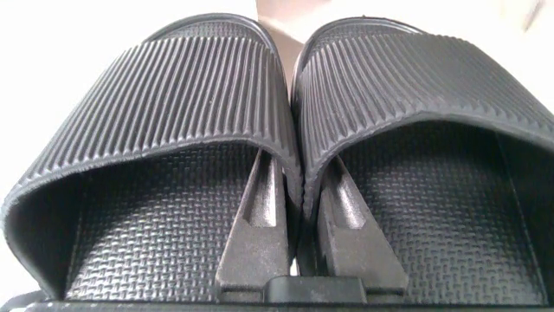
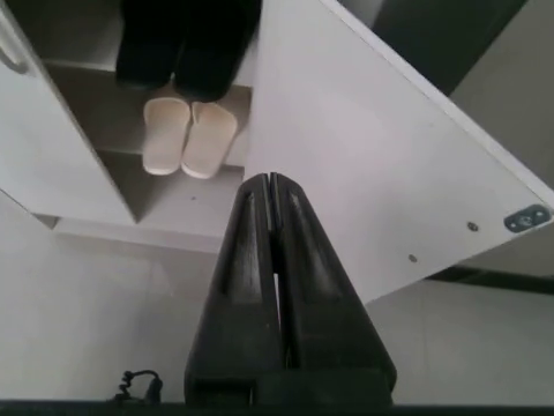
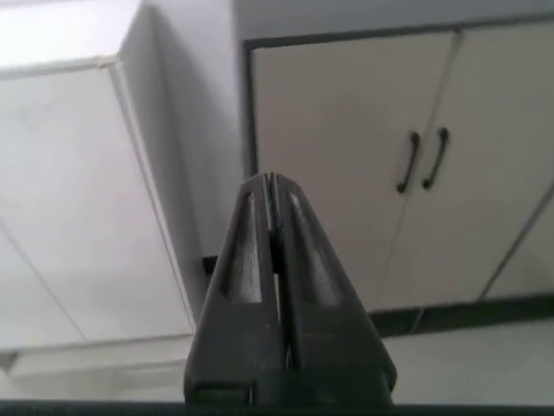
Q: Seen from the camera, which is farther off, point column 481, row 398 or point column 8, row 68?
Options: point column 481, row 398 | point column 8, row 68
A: point column 481, row 398
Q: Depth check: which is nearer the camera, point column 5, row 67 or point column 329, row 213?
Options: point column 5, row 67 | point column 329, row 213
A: point column 5, row 67
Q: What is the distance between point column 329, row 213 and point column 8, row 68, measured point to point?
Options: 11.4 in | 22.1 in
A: 22.1 in
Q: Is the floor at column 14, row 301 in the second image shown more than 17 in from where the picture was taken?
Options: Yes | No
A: Yes
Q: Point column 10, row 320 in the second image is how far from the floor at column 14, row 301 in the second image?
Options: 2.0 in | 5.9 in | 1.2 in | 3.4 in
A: 2.0 in
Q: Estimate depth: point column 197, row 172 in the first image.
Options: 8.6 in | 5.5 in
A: 5.5 in
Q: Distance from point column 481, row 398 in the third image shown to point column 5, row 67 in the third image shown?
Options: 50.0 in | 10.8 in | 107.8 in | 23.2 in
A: 50.0 in
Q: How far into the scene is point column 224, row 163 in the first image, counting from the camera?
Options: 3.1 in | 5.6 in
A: 5.6 in
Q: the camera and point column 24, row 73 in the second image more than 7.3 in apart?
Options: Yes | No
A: Yes
